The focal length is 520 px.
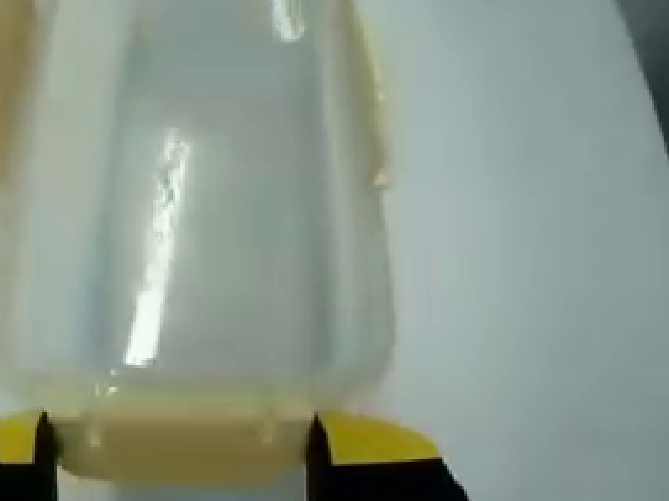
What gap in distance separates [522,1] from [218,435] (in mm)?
331

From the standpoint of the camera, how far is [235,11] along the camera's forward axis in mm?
208

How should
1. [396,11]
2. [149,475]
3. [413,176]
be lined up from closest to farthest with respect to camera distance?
[149,475] → [413,176] → [396,11]

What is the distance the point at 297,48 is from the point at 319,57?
11mm

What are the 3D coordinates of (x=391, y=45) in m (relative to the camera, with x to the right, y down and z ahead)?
(0.038, -0.117, 0.290)

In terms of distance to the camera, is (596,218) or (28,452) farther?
(596,218)

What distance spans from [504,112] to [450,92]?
35 millimetres

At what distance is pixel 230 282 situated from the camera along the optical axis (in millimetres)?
191

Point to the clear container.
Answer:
(181, 183)

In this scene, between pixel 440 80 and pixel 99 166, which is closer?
pixel 99 166

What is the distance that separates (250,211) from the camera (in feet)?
0.65

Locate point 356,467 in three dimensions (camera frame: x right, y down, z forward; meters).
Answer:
(0.006, 0.041, 0.093)

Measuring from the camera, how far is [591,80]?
12.01 inches

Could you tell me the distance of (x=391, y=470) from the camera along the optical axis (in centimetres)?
9.2

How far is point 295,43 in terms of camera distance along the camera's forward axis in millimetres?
215

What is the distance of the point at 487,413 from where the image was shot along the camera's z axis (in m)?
0.24

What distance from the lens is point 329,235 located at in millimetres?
202

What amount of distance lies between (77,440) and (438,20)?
11.68 inches
